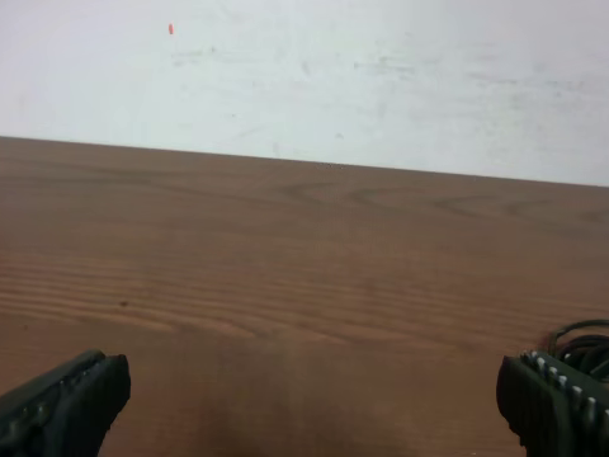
Operator: Quick sanity check: the white wall @ x=415, y=76 more than 0.8m out from the camera? Answer yes or no.
Robot: no
Operator: Quick sanity check: pixel x=542, y=97 more than 0.97m out from the camera? Answer yes or no.
Robot: no
Operator: Quick sanity check: pixel x=585, y=240 more than 1m out from the camera? Answer yes or no.
Robot: no
Operator: Quick sanity check: pixel x=377, y=376 more than 0.7m out from the camera? Answer yes or no.
Robot: no
Operator: Quick sanity check: pixel x=367, y=342 more than 0.2m out from the camera? Answer yes or no.
Robot: yes
Operator: Quick sanity check: pixel x=119, y=140 more than 0.4m out from the camera? Answer yes or no.
Robot: yes
